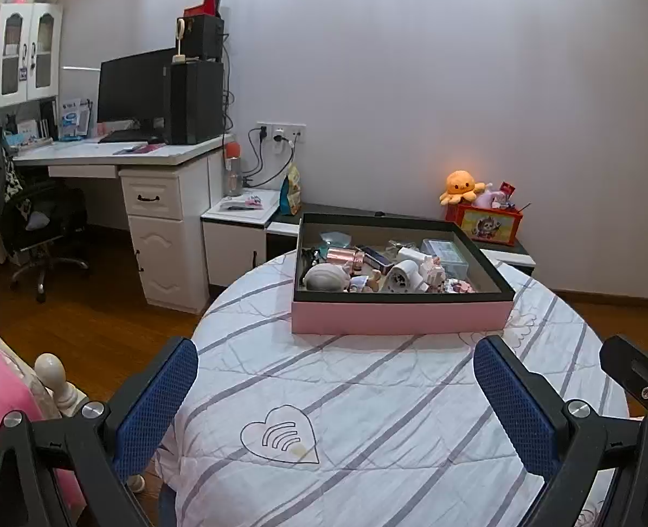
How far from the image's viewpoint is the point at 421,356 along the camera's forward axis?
0.36 m

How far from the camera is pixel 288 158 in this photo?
5.126 ft

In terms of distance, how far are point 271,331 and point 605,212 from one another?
199.0 centimetres

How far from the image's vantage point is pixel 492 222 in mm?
1348

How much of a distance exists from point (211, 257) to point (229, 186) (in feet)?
1.18

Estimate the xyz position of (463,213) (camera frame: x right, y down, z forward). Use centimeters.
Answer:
(60.7, -21.2, 135.7)

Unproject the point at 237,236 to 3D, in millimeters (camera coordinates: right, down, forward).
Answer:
(-366, -113, 1386)

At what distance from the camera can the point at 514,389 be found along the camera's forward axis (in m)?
0.08

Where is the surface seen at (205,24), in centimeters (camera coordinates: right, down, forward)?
(-51.0, -99.1, 107.4)

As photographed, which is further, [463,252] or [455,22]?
[455,22]

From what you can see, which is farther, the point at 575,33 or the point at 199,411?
the point at 575,33

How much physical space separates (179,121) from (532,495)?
1523 mm

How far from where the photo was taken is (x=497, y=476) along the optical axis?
0.22 m

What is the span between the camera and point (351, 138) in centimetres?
148.7

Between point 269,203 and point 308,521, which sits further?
point 269,203

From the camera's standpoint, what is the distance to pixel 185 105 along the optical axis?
119.4 cm

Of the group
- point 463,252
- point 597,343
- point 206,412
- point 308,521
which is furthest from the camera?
point 463,252

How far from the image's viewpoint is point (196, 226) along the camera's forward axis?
1.34 m

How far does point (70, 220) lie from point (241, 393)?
1.77 meters

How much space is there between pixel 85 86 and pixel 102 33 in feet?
1.20

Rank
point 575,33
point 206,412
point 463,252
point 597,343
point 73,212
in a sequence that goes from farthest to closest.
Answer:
point 73,212
point 575,33
point 463,252
point 597,343
point 206,412

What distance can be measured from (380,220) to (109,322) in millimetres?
1374

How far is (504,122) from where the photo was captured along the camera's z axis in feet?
4.33
